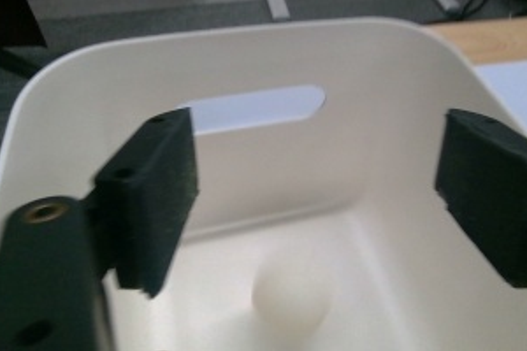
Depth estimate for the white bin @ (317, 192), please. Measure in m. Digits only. 0.267
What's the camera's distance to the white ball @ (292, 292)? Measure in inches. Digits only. 9.7
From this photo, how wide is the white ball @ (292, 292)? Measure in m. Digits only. 0.051
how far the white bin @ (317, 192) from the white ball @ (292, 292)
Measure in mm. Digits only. 69
